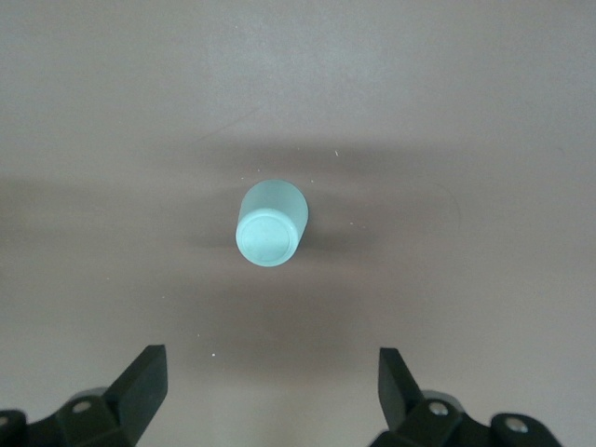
Less than 90 cm from the camera: is that where point (x=250, y=425) is?
A) No
B) Yes
Answer: B)
At what distance from the camera does point (x=575, y=250) appear?
A) 41.0 cm
B) 19.3 cm
Answer: A)
From this vantage point, how far off is point (x=123, y=90)?
A) 20.1 cm
B) 36.3 cm
Answer: B)
Give the depth of point (x=53, y=386) relative to the camera.
A) 48.9 cm
B) 98.2 cm
Answer: A)
What's farther from the viewpoint: point (x=474, y=80) or point (x=66, y=259)?
A) point (x=474, y=80)
B) point (x=66, y=259)
Answer: B)
Camera distance of point (x=336, y=70)?
A) 65.9 cm
B) 35.4 cm
C) 229.1 cm
D) 122.9 cm
Answer: B)
